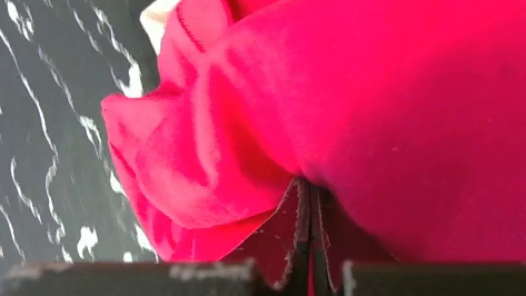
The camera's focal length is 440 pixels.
the pink cloth at (465, 81) left or right of hand: right
gripper advance to level with the pink cloth at (465, 81): 1.3cm
